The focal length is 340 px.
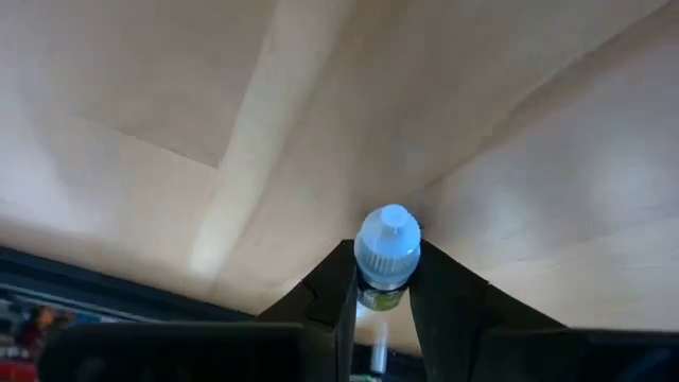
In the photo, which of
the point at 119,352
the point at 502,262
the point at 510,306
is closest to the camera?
the point at 119,352

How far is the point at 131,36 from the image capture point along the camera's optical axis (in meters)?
0.06

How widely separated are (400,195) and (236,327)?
6.1 cm

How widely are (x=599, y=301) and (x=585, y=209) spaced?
0.07m

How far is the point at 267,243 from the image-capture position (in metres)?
0.13

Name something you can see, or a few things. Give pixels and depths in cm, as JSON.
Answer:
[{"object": "tiny food coloring bottle", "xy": [387, 246], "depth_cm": 8.5}]

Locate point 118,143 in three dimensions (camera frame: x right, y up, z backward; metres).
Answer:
(-0.059, 0.013, -0.090)

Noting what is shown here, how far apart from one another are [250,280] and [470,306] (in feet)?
0.46

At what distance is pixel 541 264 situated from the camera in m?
0.11

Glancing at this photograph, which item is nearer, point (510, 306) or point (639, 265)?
point (510, 306)

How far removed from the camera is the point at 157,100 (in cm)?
7.3

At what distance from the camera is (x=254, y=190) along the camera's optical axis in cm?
9.9

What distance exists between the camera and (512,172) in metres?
0.07

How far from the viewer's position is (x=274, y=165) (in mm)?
87

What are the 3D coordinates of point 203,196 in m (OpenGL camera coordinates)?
(-0.044, -0.001, -0.108)

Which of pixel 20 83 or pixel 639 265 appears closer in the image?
pixel 20 83

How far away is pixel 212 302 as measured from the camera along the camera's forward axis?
24.8 cm

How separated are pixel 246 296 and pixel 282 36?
18.7 cm
